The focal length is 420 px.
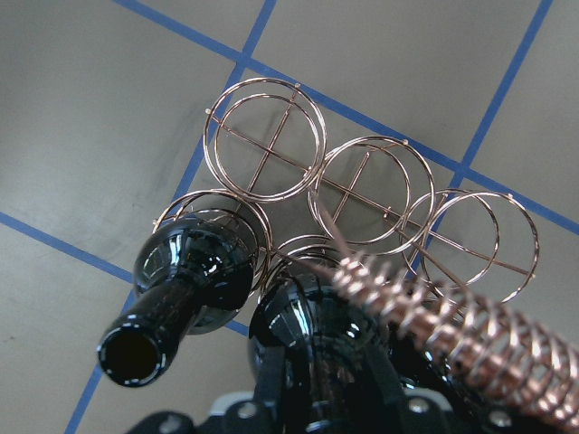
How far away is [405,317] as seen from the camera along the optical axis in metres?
0.169

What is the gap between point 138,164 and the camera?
40.5 cm

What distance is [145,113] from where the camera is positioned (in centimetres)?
39.9

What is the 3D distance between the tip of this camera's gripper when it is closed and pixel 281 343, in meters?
0.023

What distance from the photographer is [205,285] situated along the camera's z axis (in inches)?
9.06

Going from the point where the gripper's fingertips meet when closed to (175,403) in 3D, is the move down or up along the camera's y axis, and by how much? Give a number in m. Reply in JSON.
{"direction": "down", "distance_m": 0.136}

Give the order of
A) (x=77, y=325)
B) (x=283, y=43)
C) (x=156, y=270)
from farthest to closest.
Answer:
(x=77, y=325) → (x=283, y=43) → (x=156, y=270)

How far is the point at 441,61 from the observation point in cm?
39.8

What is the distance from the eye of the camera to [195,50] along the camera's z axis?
1.292 feet

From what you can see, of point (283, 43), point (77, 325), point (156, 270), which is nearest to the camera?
point (156, 270)

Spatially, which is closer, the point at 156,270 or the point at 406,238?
the point at 156,270

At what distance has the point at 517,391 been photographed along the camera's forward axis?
0.161m

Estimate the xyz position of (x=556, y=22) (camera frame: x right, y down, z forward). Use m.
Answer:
(0.250, -0.183, 0.396)

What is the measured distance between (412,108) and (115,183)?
0.297 meters

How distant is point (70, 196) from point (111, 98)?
10.4 centimetres

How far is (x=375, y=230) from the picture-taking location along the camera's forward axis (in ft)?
1.357

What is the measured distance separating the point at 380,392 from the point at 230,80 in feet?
1.120

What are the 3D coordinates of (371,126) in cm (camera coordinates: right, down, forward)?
(7.4, -8.5, 40.3)

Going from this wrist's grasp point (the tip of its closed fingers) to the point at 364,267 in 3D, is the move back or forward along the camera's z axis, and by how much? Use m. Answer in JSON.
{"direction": "forward", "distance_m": 0.032}

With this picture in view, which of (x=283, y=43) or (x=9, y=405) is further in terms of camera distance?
(x=9, y=405)

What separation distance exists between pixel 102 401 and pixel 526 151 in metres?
0.497

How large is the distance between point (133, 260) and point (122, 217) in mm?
44

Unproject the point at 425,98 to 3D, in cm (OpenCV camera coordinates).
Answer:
(12.5, -11.2, 40.1)

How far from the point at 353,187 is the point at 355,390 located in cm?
29.5

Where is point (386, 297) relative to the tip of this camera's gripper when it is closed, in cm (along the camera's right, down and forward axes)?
(2.9, -2.4, 2.0)

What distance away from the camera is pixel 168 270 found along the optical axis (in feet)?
0.763
